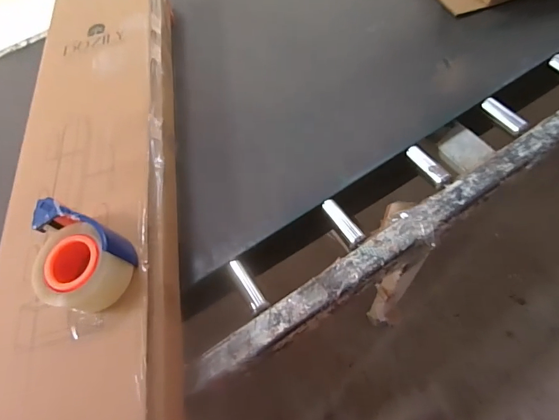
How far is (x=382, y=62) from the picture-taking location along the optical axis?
828mm

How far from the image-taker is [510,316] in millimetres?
1349

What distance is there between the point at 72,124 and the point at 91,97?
0.065 metres

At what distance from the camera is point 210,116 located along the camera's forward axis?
0.752m

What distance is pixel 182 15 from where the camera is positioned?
37.91 inches

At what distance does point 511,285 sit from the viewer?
139.2 cm

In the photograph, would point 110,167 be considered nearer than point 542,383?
Yes

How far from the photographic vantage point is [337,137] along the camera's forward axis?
0.710m

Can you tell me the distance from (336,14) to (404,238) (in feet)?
2.060

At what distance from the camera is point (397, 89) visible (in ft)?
2.576

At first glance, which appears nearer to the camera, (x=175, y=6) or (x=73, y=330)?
(x=73, y=330)

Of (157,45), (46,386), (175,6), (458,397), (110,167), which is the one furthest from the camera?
(458,397)

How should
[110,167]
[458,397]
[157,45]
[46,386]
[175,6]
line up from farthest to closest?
[458,397]
[175,6]
[157,45]
[110,167]
[46,386]

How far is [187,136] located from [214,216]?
0.648ft

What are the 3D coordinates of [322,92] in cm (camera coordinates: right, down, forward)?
(9.2, -24.9, 78.3)

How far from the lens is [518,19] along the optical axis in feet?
2.766

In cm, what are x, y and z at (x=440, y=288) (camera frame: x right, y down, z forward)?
(59.6, 29.0, 135.5)

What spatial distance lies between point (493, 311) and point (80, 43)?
1.511 metres

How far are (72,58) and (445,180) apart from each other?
30.72 inches

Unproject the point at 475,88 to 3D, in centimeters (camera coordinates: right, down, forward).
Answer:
(40.6, -25.1, 75.4)

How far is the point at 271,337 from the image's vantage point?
1.852 ft

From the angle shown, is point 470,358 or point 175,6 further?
point 470,358

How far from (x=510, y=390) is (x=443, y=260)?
472 mm
